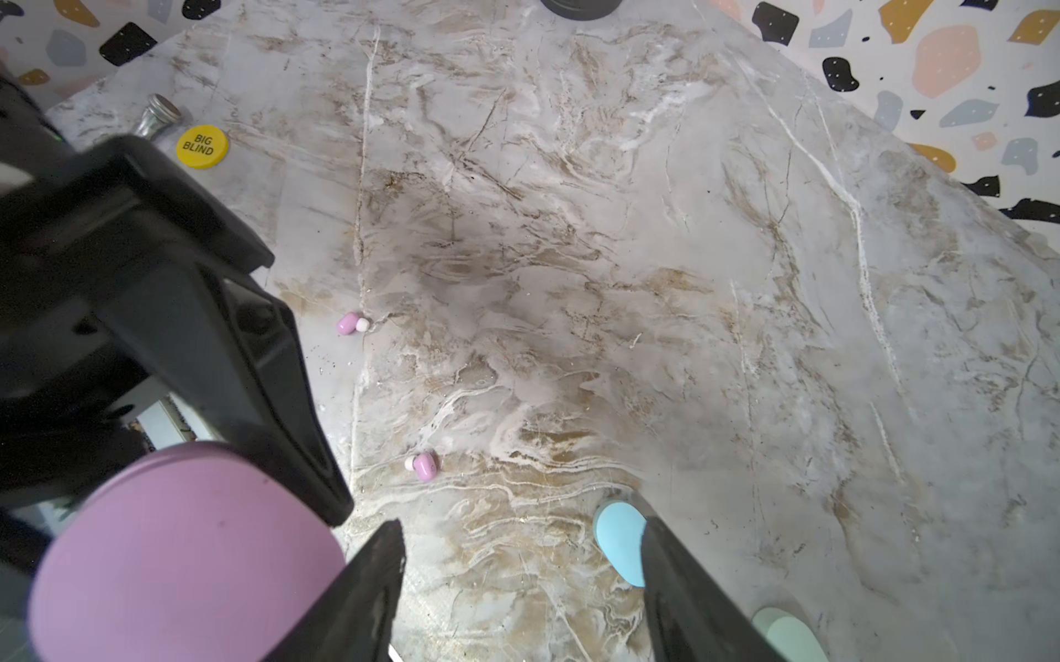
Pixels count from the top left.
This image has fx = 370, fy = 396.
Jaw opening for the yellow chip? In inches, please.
2.1 in
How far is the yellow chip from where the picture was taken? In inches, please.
15.6 in
